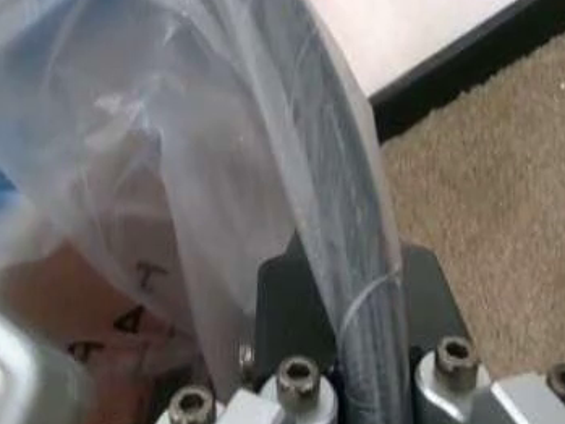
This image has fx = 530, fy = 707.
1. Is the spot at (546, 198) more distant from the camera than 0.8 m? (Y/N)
N
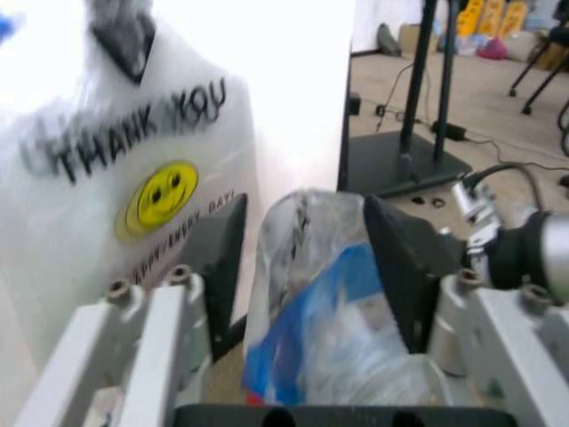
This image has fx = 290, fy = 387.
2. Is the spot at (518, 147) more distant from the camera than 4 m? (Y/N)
N
